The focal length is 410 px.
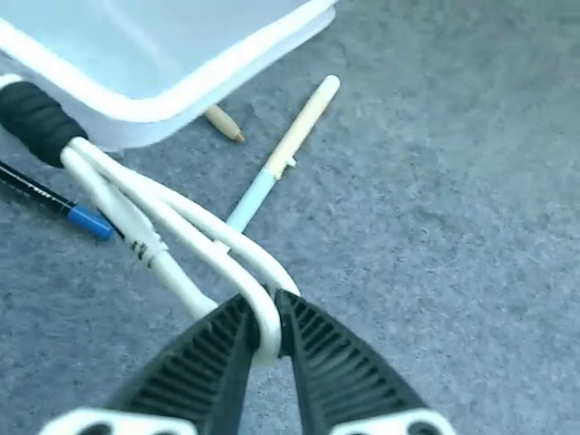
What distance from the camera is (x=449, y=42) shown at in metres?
0.293

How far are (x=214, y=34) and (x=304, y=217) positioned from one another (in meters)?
0.136

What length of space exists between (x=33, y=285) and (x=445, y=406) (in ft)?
0.860

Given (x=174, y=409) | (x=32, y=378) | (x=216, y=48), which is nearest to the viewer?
(x=174, y=409)

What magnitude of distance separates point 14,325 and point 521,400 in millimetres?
316

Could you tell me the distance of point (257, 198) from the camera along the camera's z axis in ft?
0.836

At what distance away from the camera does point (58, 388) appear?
23.7 centimetres

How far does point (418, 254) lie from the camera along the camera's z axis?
26.9 cm

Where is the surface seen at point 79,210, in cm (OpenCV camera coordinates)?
(-13.2, -0.4, 24.4)

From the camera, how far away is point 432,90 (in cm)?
28.6

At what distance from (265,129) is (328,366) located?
20.1 cm

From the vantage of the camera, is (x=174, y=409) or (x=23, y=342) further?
(x=23, y=342)

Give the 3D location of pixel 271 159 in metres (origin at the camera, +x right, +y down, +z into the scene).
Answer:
(-0.019, -0.037, 0.258)

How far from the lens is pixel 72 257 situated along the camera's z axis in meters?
0.247

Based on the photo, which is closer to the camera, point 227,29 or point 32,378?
point 32,378

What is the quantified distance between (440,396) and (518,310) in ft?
0.253

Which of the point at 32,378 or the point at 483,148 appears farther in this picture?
the point at 483,148

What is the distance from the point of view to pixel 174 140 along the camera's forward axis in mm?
262

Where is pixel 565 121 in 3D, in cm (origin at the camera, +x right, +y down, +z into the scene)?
(19.0, -6.9, 29.4)

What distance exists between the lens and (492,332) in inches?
10.55

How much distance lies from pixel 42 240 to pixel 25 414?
0.100m

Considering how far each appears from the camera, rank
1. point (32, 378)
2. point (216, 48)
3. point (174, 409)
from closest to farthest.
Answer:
1. point (174, 409)
2. point (32, 378)
3. point (216, 48)

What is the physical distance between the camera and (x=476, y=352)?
0.265m
